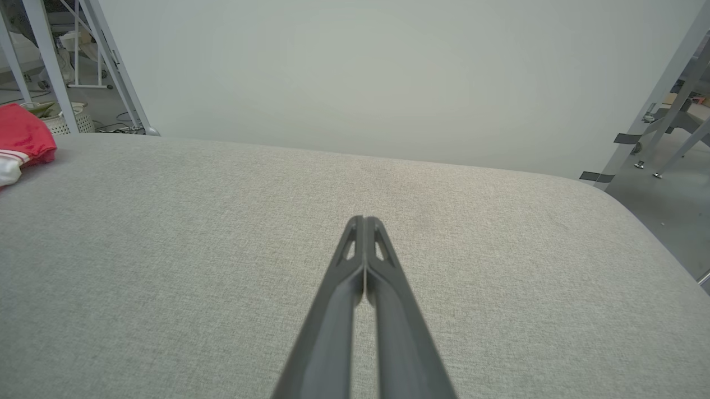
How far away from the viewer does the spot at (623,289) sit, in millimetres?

Somewhere near 263 mm.

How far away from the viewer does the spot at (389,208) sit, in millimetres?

Somewhere near 338 mm.

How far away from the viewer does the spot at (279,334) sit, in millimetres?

Somewhere near 212 mm.

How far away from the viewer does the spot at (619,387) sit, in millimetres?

Somewhere near 193 mm.

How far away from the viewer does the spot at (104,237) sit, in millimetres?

Somewhere near 281 mm.

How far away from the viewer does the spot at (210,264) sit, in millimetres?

Somewhere near 260 mm.

